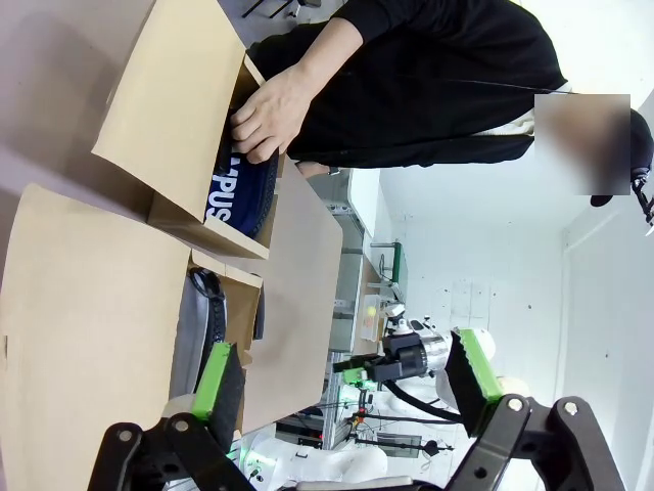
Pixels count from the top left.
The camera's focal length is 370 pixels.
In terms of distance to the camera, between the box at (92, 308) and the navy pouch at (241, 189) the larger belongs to the navy pouch.
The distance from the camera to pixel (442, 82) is 2.2 ft.
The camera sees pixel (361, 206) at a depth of 5.1 ft.
